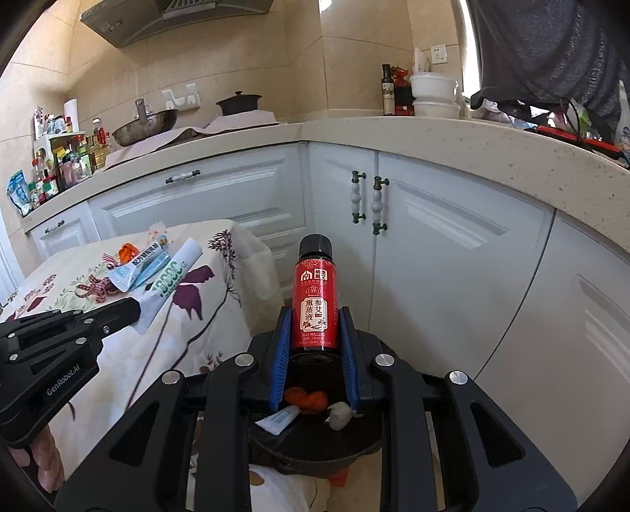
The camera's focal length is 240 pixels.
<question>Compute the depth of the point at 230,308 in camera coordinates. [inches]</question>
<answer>Maybe 14.7 in.</answer>
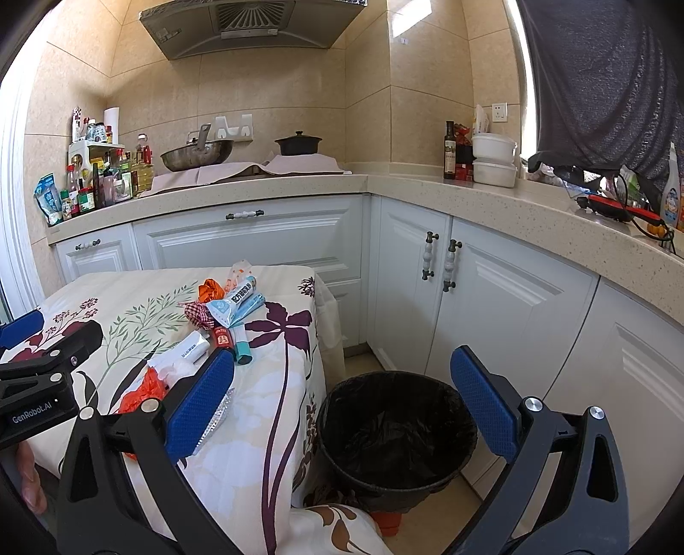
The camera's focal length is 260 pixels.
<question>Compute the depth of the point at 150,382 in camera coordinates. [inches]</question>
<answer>Maybe 7.3 in.</answer>
